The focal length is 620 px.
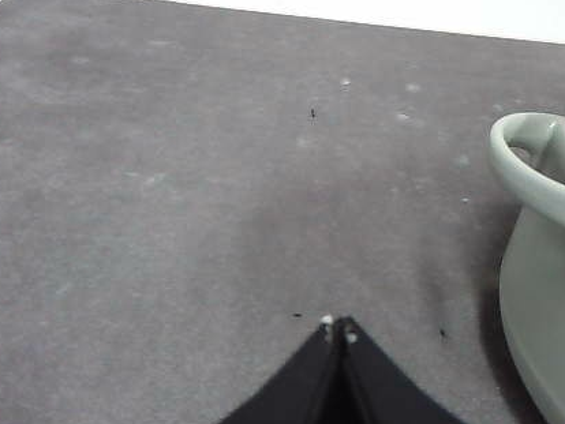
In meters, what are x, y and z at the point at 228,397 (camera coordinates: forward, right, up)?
(0.262, -0.022, -0.077)

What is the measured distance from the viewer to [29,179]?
39.7 centimetres

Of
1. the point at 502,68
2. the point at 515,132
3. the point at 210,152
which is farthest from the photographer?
the point at 502,68

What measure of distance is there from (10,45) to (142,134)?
0.216 metres

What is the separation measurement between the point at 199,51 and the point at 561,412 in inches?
19.34

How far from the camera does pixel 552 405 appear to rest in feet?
0.739

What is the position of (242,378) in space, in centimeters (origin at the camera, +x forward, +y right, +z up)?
(27.0, -1.7, -7.2)

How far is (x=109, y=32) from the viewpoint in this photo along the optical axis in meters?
0.642

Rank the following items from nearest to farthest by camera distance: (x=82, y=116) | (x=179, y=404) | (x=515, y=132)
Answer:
(x=515, y=132) < (x=179, y=404) < (x=82, y=116)

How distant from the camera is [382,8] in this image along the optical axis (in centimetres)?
74.7

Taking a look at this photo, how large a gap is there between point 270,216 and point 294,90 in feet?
0.658

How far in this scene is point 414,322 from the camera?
0.999ft

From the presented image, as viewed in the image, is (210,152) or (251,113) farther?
(251,113)

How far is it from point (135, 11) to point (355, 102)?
312 mm

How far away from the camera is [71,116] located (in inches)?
18.71

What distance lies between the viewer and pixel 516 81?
59.2 centimetres

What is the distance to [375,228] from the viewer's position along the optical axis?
372 millimetres

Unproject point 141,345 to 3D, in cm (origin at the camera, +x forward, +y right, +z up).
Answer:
(28.5, -6.3, -6.0)

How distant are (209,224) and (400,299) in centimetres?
12.1

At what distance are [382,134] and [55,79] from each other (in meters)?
0.273

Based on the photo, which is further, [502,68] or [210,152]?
[502,68]

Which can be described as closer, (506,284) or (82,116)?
(506,284)

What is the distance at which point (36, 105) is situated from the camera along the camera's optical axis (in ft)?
1.591
